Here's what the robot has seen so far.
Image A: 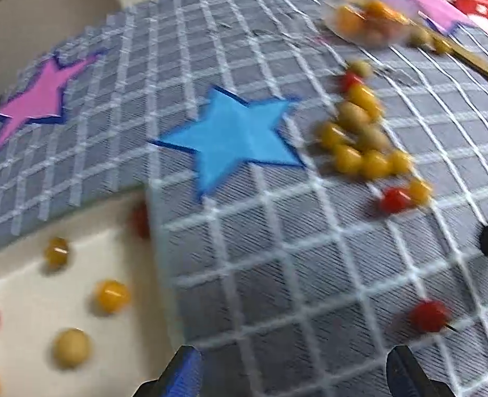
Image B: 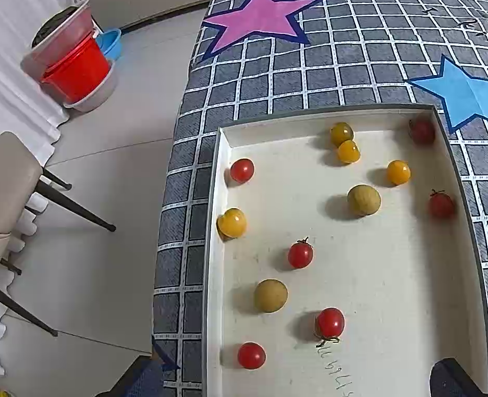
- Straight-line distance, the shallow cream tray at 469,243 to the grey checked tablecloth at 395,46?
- Looks like 28.6 cm.
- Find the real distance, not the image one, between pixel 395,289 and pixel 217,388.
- That's roughly 16.3 cm.
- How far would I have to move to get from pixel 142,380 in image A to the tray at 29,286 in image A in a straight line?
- Close to 13.5 cm.
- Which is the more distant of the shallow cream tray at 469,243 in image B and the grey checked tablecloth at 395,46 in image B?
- It's the grey checked tablecloth.
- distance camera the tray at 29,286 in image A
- About 22.0 cm.
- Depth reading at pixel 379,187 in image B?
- The depth is 26.9 cm.
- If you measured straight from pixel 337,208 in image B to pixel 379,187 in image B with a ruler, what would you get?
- Around 4.4 cm.
